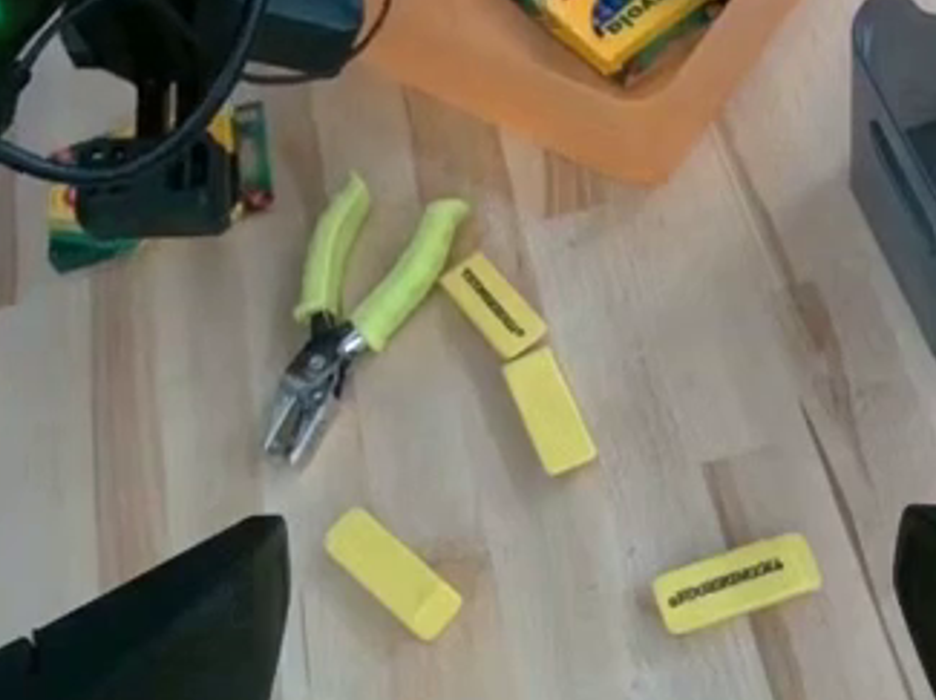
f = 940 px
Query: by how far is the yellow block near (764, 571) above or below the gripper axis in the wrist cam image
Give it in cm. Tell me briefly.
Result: 11.6 cm down in the tool frame.
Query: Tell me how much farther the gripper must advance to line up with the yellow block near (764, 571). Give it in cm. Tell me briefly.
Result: About 19.6 cm, forward only.
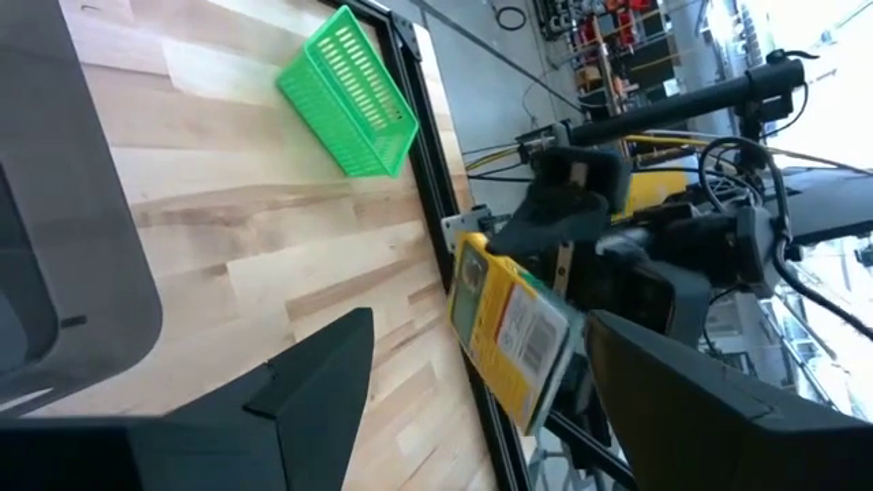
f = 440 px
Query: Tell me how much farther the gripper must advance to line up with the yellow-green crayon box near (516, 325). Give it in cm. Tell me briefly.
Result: About 10.4 cm, forward only.
